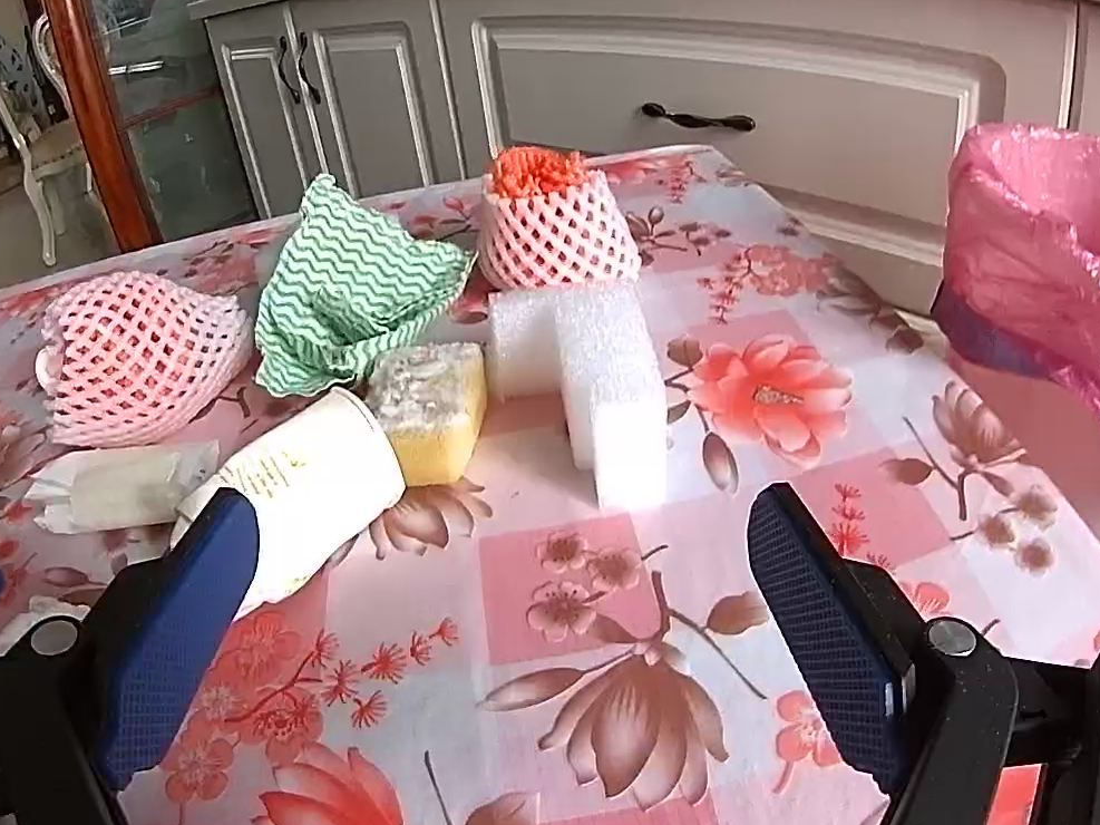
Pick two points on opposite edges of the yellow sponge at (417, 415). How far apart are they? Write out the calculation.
Actual span ~ 4.3 cm
Edge pixels: (377, 418), (483, 411)
Apparent span = sqrt((483 - 377)**2 + (418 - 411)**2) = 106 px
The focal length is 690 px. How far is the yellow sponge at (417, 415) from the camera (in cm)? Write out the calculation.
Distance from the camera = focal length * actual span / apparent span = 690 * 4.3 / 106 = 28.0 cm
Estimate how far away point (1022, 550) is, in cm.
19.2
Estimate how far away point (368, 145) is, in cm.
111.4
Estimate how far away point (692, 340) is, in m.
0.337
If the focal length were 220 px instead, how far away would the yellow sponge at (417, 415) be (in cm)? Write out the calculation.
Distance from the camera = focal length * actual span / apparent span = 220 * 4.3 / 106 = 8.9 cm
